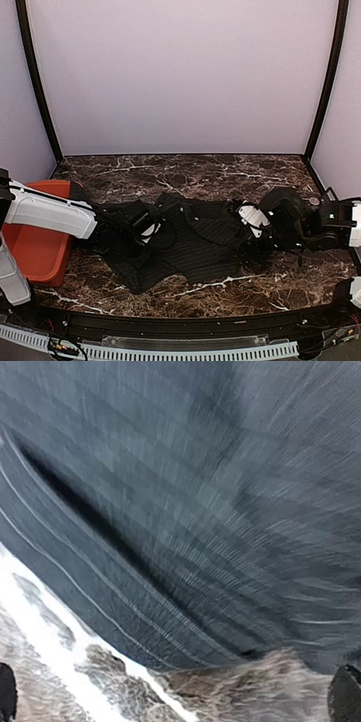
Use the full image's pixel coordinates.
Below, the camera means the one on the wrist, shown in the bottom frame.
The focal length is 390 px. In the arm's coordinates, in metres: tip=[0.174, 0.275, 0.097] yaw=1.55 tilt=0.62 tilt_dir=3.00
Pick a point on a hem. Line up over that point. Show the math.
Hem: pixel (161, 597)
Going straight down, the gripper lands at: (160, 639)
Error right in the picture ≈ 0.001 m
Error up in the picture ≈ 0.019 m
Picture right, in the arm's axes = (cos(yaw), sin(yaw)) = (cos(1.55), sin(1.55)) = (0.021, 1.000)
Picture up, in the arm's axes = (-sin(yaw), cos(yaw)) = (-1.000, 0.021)
Move = error right · picture right + error up · picture up = 0.001 · (0.021, 1.000) + 0.019 · (-1.000, 0.021) = (-0.019, 0.001) m
Target = tip + move = (0.174, 0.275) + (-0.019, 0.001) = (0.155, 0.276) m
Distance to move = √((-0.019)² + 0.001²) = 0.019 m
Lined up already (within 0.02 m)? 0.019 < 0.02, so yes
